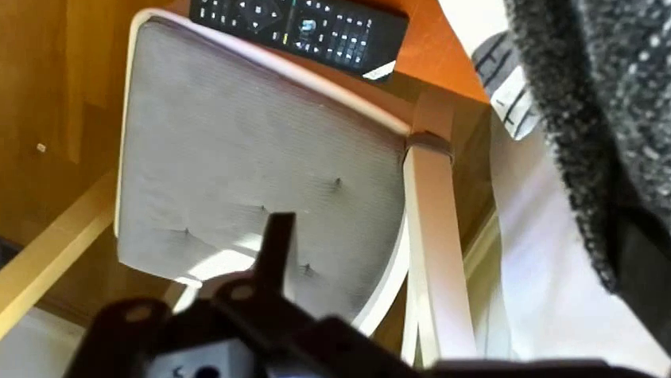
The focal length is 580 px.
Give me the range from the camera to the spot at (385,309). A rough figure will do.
Depth: 0.80 m.

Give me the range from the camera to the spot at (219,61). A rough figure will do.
Depth: 0.72 m.

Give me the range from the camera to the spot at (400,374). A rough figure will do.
Depth: 0.09 m.

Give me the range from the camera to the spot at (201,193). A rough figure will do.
Depth: 0.85 m.

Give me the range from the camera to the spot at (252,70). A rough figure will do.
Depth: 0.72 m.

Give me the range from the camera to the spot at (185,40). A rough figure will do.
Depth: 0.71 m.

